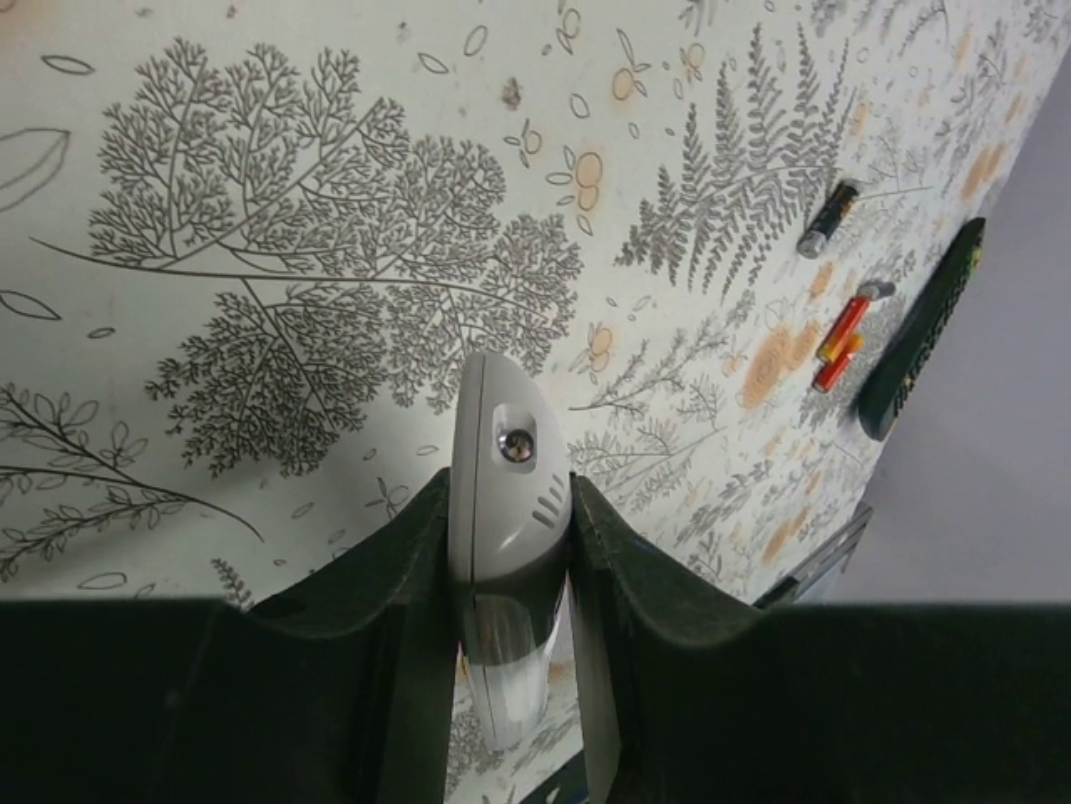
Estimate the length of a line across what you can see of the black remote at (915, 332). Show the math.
Physical size ≈ 18.7 cm
Edge pixels: (865, 431), (975, 218)
Size in the image = √((975 − 865)² + (431 − 218)²) = 240 px
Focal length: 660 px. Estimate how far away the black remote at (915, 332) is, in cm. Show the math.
Depth = focal length × physical size ÷ size in the image = 660 × 18.7 ÷ 240 = 51.4 cm
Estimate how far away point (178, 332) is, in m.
0.122
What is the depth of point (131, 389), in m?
0.120
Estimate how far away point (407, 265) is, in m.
0.153
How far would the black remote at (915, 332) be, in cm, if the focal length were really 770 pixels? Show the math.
Depth = focal length × physical size ÷ size in the image = 770 × 18.7 ÷ 240 = 60.0 cm
